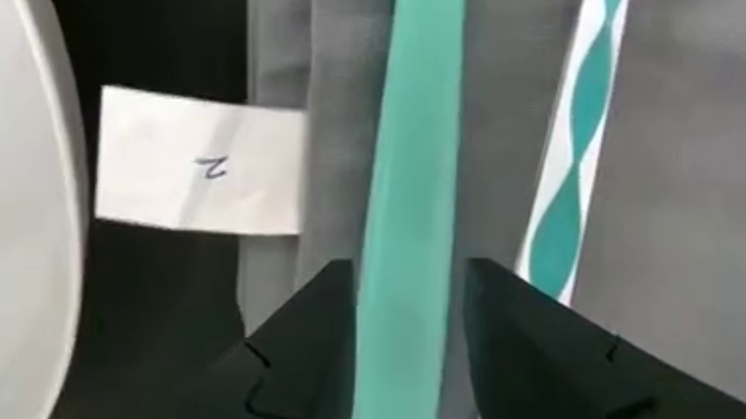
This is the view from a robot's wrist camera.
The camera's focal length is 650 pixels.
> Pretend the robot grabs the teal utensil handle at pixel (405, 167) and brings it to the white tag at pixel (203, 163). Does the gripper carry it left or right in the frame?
Left
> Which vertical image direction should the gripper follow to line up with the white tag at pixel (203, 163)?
Up
